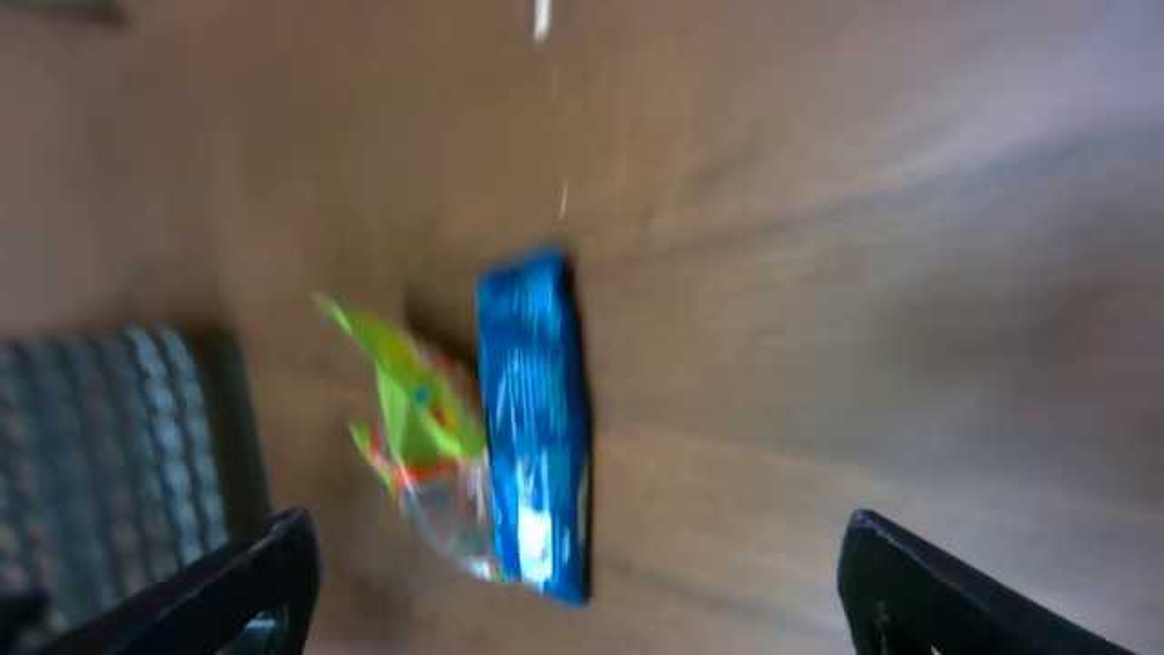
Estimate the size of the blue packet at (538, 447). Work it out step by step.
Physical size ≈ 17.6 cm
Endpoints: (521, 261), (552, 596)
Size in pixels = √((552 − 521)² + (596 − 261)²) = 336 px
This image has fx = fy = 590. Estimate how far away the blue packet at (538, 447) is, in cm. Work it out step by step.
Depth = focal length × physical size ÷ size in pixels = 590 × 17.6 ÷ 336 = 30.9 cm
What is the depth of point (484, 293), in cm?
30.5
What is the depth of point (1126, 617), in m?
0.18
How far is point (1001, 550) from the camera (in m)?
0.20
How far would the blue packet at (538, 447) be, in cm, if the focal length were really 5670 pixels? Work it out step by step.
Depth = focal length × physical size ÷ size in pixels = 5670 × 17.6 ÷ 336 = 297.0 cm
